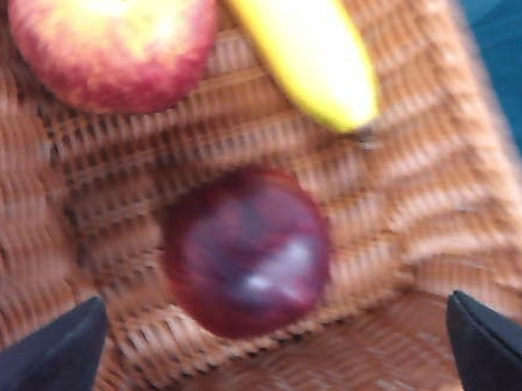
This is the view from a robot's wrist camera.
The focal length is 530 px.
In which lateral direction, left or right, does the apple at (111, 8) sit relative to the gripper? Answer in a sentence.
To reach the apple at (111, 8), the hand has to go left.
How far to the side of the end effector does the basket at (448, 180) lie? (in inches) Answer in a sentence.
To be in line with the basket at (448, 180), the fingertips should slide 2.6 in to the right.
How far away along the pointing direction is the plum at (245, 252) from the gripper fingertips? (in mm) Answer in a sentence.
For the fingertips to be even with the plum at (245, 252), the arm must advance 47 mm.
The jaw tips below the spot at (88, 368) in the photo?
No.
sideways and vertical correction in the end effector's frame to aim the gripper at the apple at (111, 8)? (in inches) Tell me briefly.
You'd move 2.1 in to the left and 2.5 in up.
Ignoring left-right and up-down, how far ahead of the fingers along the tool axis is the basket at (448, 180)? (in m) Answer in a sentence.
The forward offset of the basket at (448, 180) from the gripper's fingertips along the gripper's pointing direction is 0.094 m.
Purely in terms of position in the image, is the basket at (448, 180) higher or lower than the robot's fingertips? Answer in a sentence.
The basket at (448, 180) is higher in the image.
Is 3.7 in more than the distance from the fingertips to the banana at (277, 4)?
No
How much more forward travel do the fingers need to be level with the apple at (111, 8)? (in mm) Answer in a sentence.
In the gripper's forward direction, the gap from the tips to the apple at (111, 8) measures 73 mm.
